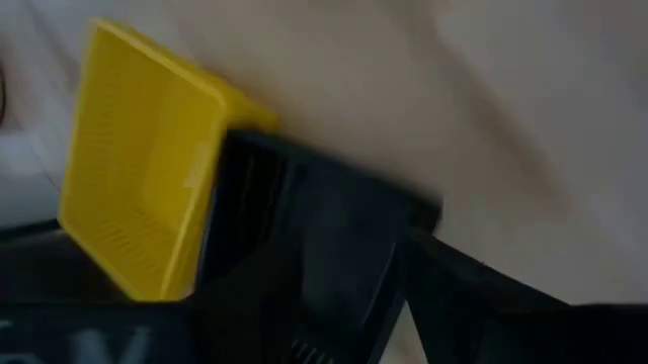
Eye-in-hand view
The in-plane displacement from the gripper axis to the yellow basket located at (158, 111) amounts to 14.2 centimetres left and 2.3 centimetres up.
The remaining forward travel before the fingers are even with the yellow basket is 16.1 centimetres.
